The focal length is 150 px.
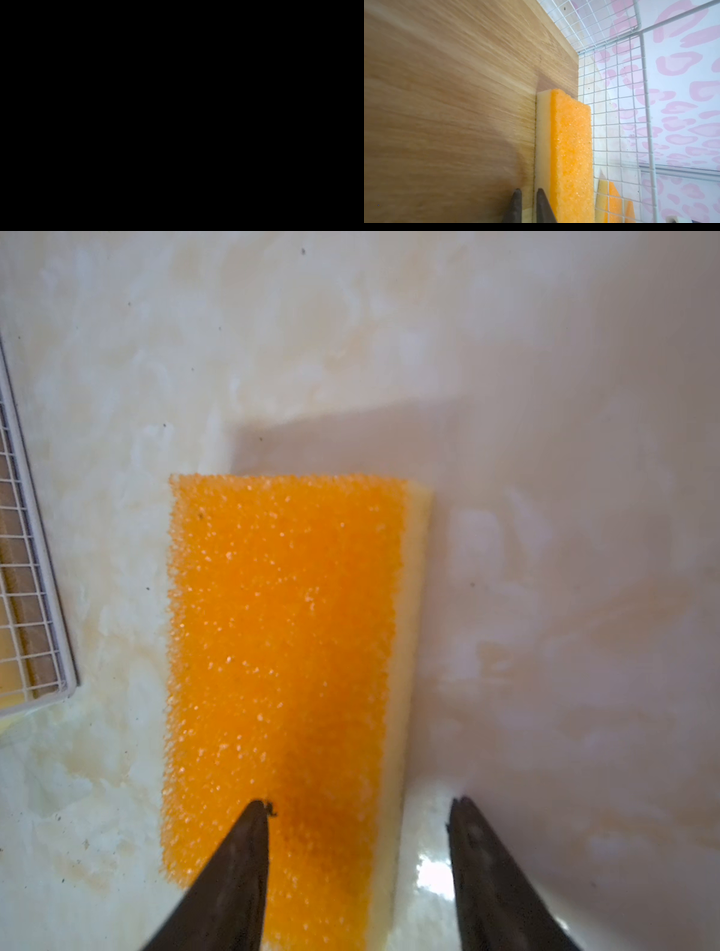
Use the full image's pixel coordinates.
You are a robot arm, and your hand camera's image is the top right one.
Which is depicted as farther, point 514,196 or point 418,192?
point 514,196

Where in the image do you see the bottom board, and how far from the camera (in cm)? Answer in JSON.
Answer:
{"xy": [438, 97], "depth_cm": 6.4}

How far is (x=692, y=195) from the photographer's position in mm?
620

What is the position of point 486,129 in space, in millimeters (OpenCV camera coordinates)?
(-33, 10, 82)

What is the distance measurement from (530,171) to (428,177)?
67 mm

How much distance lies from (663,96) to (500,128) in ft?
1.454

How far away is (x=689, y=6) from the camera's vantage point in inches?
9.79

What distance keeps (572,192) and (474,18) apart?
0.427 feet

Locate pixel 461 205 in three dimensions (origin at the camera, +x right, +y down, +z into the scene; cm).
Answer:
(-4.0, 4.4, 6.7)

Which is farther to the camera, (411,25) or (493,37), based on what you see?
(493,37)

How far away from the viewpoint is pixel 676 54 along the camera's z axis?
306 mm

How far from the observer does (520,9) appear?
11.7 cm

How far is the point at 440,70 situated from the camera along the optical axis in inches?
2.59

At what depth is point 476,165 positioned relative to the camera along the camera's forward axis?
0.247ft

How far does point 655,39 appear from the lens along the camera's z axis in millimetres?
293

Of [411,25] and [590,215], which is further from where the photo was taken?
[590,215]

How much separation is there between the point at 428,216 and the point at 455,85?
0.183ft

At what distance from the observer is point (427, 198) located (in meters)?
0.057
